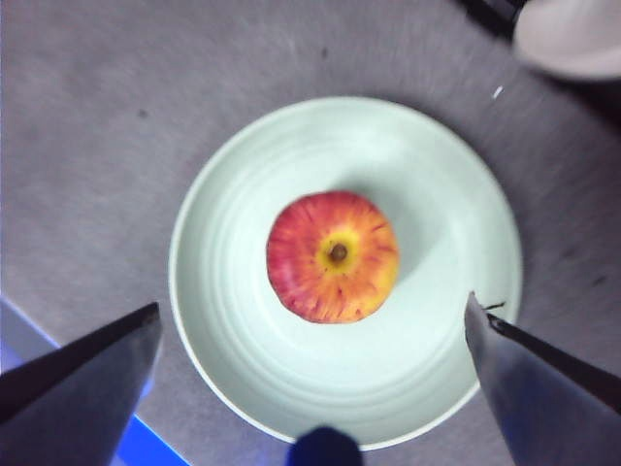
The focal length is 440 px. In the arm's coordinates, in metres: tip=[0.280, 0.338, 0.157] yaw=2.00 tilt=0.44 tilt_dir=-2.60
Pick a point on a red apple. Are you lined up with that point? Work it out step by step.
Red apple: at (333, 255)
Where the gripper would land: (325, 297)
Offset right in the picture ≈ 0.004 m
Offset up in the picture ≈ 0.020 m
Picture right, in the arm's axes = (cos(yaw), sin(yaw)) = (cos(2.00), sin(2.00)) = (-0.416, 0.909)
Picture up, in the arm's axes = (-sin(yaw), cos(yaw)) = (-0.909, -0.416)
Move = offset right × picture right + offset up × picture up = 0.004 × (-0.416, 0.909) + 0.020 × (-0.909, -0.416) = (-0.020, -0.005) m
Target = tip + move = (0.280, 0.338) + (-0.020, -0.005) = (0.260, 0.333) m
Distance to move = √((-0.020)² + (-0.005)²) = 0.021 m
Lined up (within 0.02 m)? 0.021 ≥ 0.02, so no
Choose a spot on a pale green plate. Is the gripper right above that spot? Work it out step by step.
Pale green plate: at (244, 193)
Where the gripper would land: (325, 297)
Offset right in the picture ≈ -0.052 m
Offset up in the picture ≈ 0.059 m
Picture right, in the arm's axes = (cos(yaw), sin(yaw)) = (cos(2.00), sin(2.00)) = (-0.416, 0.909)
Picture up, in the arm's axes = (-sin(yaw), cos(yaw)) = (-0.909, -0.416)
Move = offset right × picture right + offset up × picture up = -0.052 × (-0.416, 0.909) + 0.059 × (-0.909, -0.416) = (-0.032, -0.072) m
Target = tip + move = (0.280, 0.338) + (-0.032, -0.072) = (0.248, 0.266) m
Distance to move = √((-0.032)² + (-0.072)²) = 0.079 m
Lined up (within 0.02 m)? 0.079 ≥ 0.02, so no
